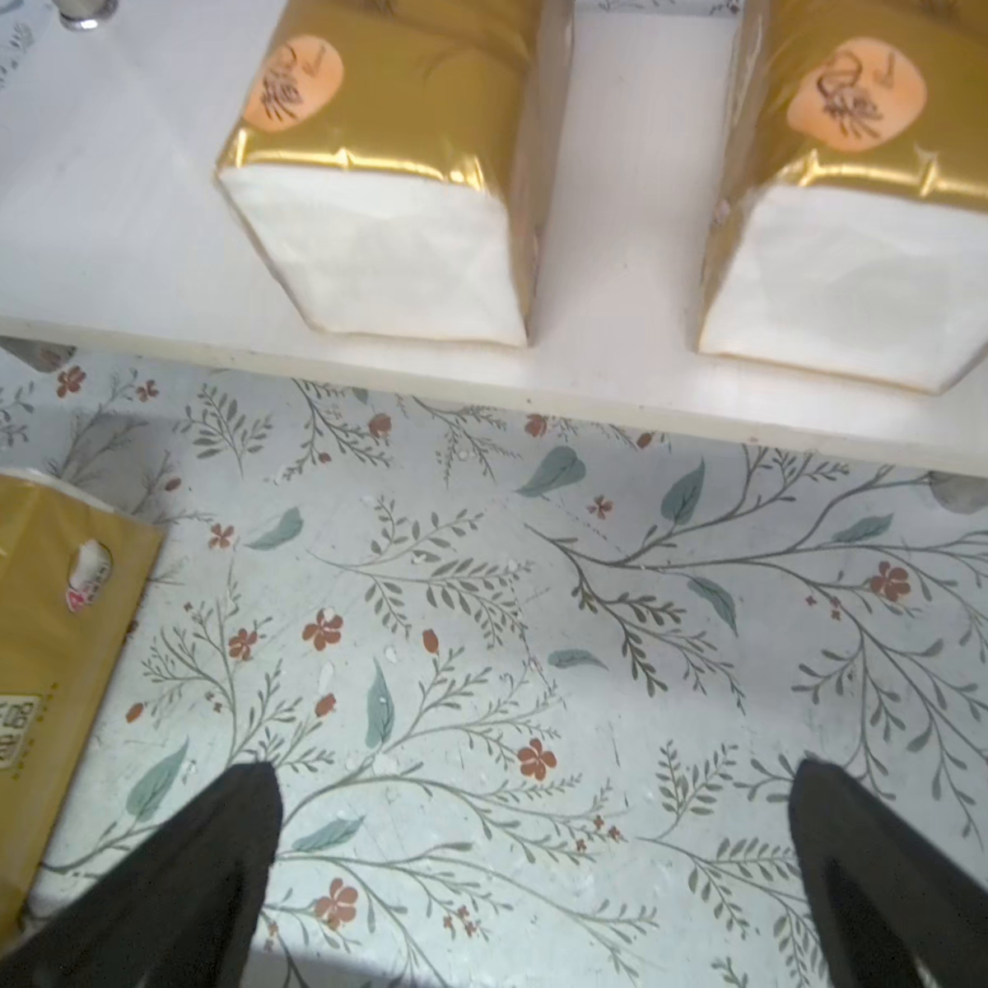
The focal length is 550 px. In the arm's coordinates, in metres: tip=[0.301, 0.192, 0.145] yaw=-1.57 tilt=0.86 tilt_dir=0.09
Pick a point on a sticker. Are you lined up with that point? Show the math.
Sticker: at (861, 97)
Going straight down, the gripper lands at: (567, 761)
Error right in the picture ≈ 0.078 m
Error up in the picture ≈ 0.142 m
Picture right, in the arm's axes = (cos(yaw), sin(yaw)) = (cos(-1.57), sin(-1.57)) = (0.001, -1.000)
Picture up, in the arm's axes = (-sin(yaw), cos(yaw)) = (1.000, 0.001)
Move = error right · picture right + error up · picture up = 0.078 · (0.001, -1.000) + 0.142 · (1.000, 0.001) = (0.142, -0.078) m
New position = tip + move = (0.301, 0.192) + (0.142, -0.078) = (0.443, 0.114) m
Length of the move = √(0.142² + (-0.078)²) = 0.162 m
Lined up (within 0.02 m)? 0.162 ≥ 0.02, so no
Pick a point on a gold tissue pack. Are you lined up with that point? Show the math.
Gold tissue pack: at (389, 156)
Going straight down, the gripper lands at: (567, 761)
Error right in the picture ≈ -0.039 m
Error up in the picture ≈ 0.138 m
Picture right, in the arm's axes = (cos(yaw), sin(yaw)) = (cos(-1.57), sin(-1.57)) = (0.001, -1.000)
Picture up, in the arm's axes = (-sin(yaw), cos(yaw)) = (1.000, 0.001)
Move = error right · picture right + error up · picture up = -0.039 · (0.001, -1.000) + 0.138 · (1.000, 0.001) = (0.138, 0.039) m
New position = tip + move = (0.301, 0.192) + (0.138, 0.039) = (0.439, 0.231) m
Length of the move = √(0.138² + 0.039²) = 0.143 m
Lined up (within 0.02 m)? 0.143 ≥ 0.02, so no
